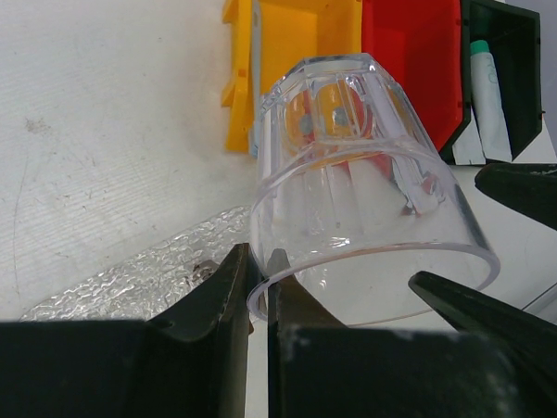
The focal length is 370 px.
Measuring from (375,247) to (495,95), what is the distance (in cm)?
45.7

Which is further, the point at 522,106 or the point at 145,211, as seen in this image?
the point at 522,106

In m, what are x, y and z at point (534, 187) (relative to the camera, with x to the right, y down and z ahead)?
(0.089, -0.007, 0.127)

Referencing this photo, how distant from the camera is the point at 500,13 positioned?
42.0cm

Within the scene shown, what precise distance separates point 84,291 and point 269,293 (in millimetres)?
292

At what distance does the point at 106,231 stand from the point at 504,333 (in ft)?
1.062

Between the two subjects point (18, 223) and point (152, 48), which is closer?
point (18, 223)

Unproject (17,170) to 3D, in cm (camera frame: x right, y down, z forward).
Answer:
(-22.8, -3.4, 31.1)

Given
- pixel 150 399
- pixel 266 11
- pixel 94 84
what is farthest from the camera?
pixel 266 11

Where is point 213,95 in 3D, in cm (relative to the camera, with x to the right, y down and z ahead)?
(-6.7, -11.7, 37.4)

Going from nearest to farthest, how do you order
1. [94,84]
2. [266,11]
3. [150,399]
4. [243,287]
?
[150,399] < [243,287] < [94,84] < [266,11]

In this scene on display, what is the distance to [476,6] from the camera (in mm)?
402

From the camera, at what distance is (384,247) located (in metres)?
0.093

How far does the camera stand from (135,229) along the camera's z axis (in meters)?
0.344

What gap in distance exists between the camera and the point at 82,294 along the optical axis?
32.6 cm

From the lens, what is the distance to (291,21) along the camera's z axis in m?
0.405

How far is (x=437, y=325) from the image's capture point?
465 millimetres

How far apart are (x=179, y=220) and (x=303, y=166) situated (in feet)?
0.876

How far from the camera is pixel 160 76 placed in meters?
0.356

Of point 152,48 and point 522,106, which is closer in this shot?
point 152,48

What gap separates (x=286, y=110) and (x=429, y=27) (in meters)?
0.371

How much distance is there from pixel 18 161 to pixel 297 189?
1.017ft

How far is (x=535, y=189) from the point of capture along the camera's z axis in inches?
5.02
